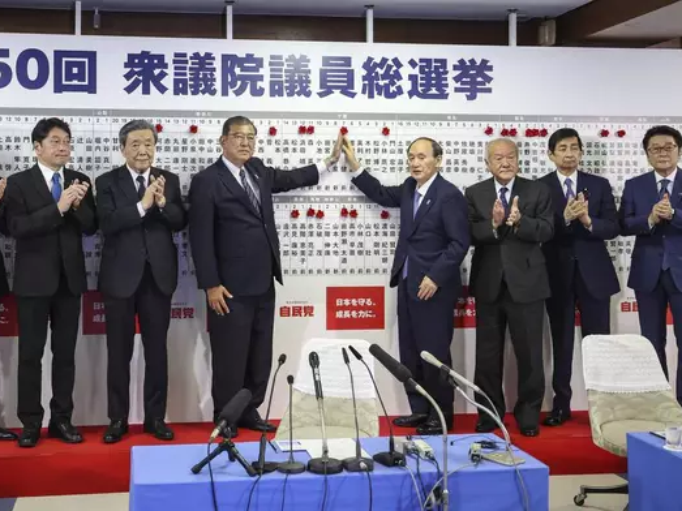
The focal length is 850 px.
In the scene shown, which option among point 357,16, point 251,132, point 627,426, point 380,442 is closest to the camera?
point 380,442

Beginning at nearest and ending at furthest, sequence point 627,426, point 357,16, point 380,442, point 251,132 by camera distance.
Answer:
point 380,442 → point 627,426 → point 251,132 → point 357,16

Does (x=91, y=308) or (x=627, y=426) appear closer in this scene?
(x=627, y=426)

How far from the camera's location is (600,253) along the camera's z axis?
490 centimetres

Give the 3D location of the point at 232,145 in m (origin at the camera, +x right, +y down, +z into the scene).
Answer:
(-0.58, -0.59, 4.55)

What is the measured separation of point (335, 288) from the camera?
509cm

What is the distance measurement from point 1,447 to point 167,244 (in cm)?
131

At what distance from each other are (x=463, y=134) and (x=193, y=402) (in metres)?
2.28

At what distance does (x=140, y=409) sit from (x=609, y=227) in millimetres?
2865

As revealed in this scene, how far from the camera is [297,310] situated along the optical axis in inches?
199

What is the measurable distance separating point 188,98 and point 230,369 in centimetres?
160

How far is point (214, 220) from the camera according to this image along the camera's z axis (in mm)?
4543

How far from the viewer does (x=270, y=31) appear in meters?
5.26

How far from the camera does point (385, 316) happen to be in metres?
5.15

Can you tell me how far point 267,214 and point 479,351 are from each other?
1.39 m

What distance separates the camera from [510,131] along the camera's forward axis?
525 centimetres

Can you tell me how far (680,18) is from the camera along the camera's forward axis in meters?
4.96

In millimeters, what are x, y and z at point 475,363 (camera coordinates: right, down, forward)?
(785, 629, 4990)

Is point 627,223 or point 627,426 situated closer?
point 627,426

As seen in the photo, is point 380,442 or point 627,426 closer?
point 380,442

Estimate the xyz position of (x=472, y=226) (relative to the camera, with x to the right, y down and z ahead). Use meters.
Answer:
(0.72, -0.16, 4.66)

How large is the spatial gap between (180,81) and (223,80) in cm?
25

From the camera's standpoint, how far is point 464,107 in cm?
520
